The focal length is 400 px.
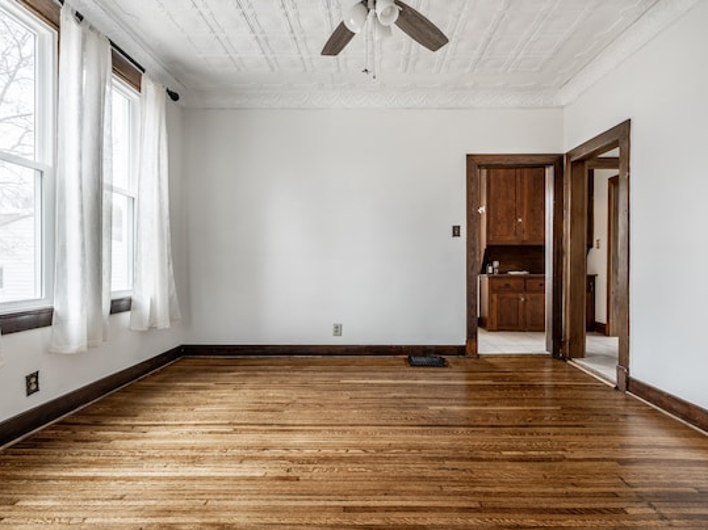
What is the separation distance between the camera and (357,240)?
4256 millimetres

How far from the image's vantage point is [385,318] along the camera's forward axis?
168 inches

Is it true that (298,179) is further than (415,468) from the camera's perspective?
Yes

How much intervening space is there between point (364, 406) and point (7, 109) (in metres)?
2.73

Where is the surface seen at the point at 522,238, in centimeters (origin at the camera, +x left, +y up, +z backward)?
(-249, 40, -585)

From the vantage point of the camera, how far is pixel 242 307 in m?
4.33

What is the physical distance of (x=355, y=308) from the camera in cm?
427

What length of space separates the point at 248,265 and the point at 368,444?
262 cm

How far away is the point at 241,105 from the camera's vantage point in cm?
429

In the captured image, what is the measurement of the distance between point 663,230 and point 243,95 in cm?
392

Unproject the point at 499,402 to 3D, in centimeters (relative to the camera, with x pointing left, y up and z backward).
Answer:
(-104, -98, -283)

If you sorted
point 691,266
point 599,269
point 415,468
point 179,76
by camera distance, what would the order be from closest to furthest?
point 415,468 → point 691,266 → point 179,76 → point 599,269

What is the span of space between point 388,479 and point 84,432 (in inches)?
71.5

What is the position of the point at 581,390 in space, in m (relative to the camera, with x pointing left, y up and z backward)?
(-1.79, -0.99, -3.08)

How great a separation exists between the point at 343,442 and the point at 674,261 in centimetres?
241

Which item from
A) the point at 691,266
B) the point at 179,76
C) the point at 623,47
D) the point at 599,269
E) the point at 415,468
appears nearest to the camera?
the point at 415,468

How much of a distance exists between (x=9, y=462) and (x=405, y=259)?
3.28 m

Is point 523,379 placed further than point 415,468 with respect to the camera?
Yes

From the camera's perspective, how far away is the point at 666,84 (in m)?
2.64

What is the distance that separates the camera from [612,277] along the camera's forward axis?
17.3ft

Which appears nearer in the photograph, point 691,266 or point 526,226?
point 691,266

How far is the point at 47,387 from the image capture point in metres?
2.56

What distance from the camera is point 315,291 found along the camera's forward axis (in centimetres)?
429
